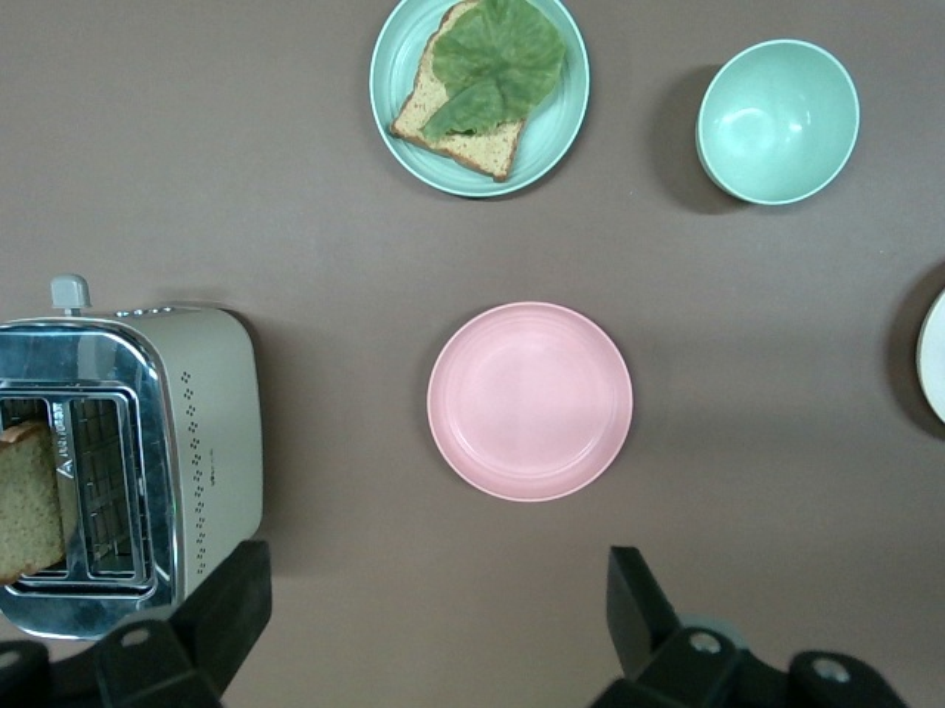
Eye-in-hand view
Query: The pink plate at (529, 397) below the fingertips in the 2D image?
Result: no
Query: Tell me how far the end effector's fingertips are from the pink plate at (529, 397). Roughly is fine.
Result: 42 cm
